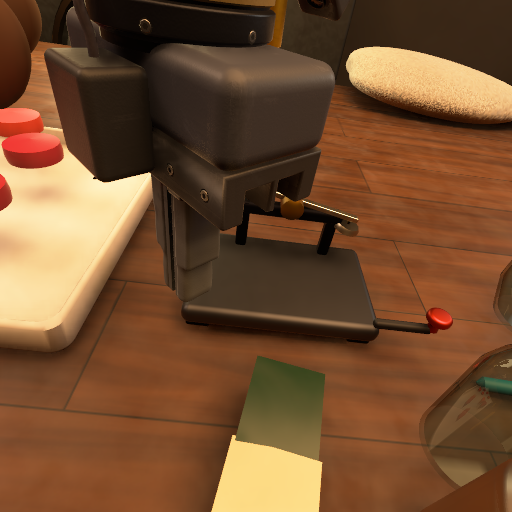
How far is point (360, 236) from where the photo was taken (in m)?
0.444

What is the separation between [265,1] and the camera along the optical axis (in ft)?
0.335

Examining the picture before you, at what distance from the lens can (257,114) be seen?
9.0 cm

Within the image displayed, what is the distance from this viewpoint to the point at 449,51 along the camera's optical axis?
6.125ft

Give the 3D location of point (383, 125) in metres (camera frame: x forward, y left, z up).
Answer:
(0.842, -0.327, 0.335)

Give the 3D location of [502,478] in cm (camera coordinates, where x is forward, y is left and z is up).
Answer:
(13.6, -10.2, -9.2)

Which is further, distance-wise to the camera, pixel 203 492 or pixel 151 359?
pixel 151 359

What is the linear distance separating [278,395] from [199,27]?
19.5 centimetres

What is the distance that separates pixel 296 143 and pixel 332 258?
26.3 centimetres

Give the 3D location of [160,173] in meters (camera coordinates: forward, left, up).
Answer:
(0.124, 0.036, 0.031)

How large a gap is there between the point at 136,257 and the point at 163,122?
275 mm

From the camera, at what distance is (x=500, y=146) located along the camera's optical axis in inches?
32.57

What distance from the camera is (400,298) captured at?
1.184ft

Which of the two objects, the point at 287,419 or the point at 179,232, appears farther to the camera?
the point at 287,419

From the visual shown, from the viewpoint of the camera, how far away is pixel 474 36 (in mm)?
1817

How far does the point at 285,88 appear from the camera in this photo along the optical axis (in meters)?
0.092

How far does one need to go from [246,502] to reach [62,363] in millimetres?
179

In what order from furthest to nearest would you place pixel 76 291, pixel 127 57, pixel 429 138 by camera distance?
pixel 429 138 → pixel 76 291 → pixel 127 57

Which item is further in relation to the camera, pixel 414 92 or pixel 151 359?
pixel 414 92

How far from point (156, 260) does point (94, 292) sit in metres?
0.078

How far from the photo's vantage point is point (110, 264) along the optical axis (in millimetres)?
325

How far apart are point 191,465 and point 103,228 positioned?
26.9 centimetres

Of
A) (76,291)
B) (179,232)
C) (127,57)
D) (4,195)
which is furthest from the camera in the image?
(4,195)
